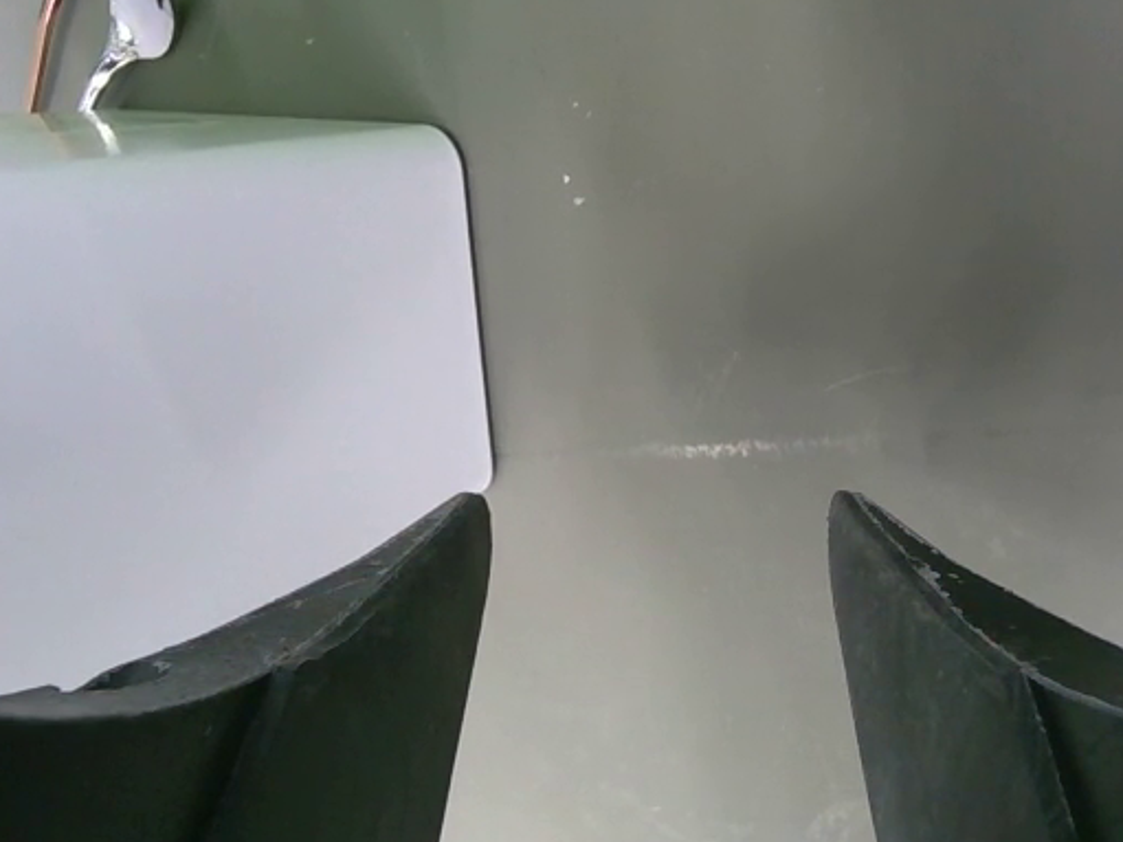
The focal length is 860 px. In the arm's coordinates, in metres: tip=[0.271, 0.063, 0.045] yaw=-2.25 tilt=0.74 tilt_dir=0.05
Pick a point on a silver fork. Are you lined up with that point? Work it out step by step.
Silver fork: at (139, 3)
Where the gripper would land if it went straight down: (748, 443)
Offset right in the image ≈ -0.175 m
Offset up in the image ≈ 0.089 m
Image right, in the arm's axes = (cos(yaw), sin(yaw)) = (cos(-2.25), sin(-2.25)) = (-0.628, -0.778)
Image up, in the arm's axes = (-sin(yaw), cos(yaw)) = (0.778, -0.628)
Move = offset right × image right + offset up × image up = -0.175 × (-0.628, -0.778) + 0.089 × (0.778, -0.628) = (0.179, 0.080) m
Goal = tip + move = (0.271, 0.063) + (0.179, 0.080) = (0.450, 0.143) m
Length of the move = √(0.179² + 0.080²) = 0.196 m
Lined up (within 0.02 m)? 0.196 ≥ 0.02, so no
